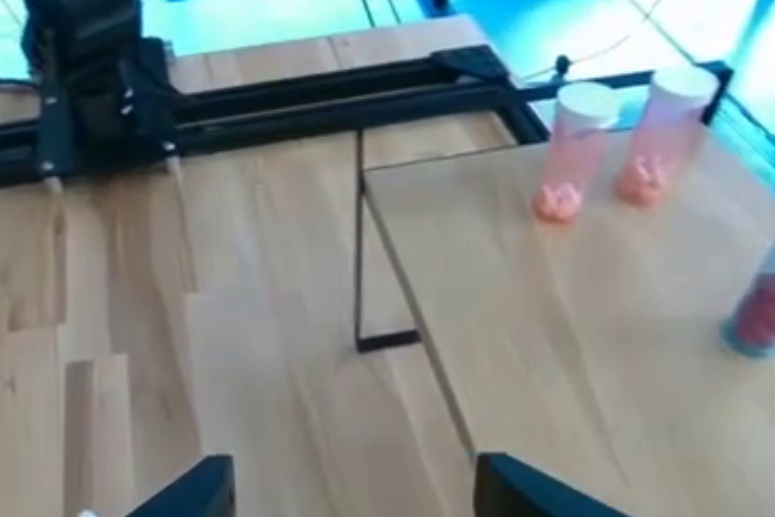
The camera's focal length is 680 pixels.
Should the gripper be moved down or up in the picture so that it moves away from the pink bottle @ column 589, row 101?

down

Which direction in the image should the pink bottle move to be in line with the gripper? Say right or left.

left

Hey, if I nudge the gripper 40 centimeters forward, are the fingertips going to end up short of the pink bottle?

no

